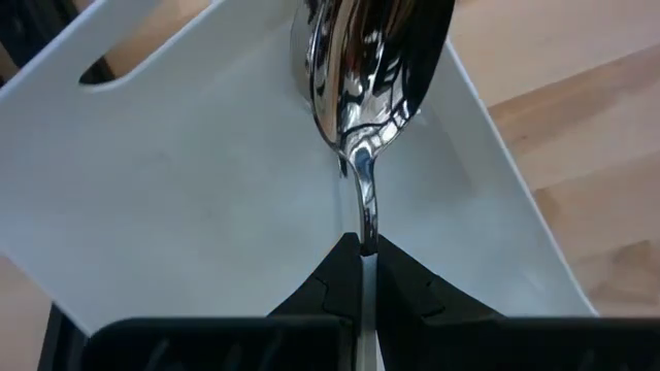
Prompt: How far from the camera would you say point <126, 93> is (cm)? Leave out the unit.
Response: 15.6

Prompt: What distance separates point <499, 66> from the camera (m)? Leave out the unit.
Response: 0.146

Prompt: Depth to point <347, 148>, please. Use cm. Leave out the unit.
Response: 9.2

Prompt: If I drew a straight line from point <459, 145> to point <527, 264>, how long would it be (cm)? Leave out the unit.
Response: 7.7

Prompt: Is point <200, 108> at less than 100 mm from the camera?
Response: Nope.

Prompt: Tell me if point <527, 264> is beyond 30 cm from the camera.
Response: Nope.

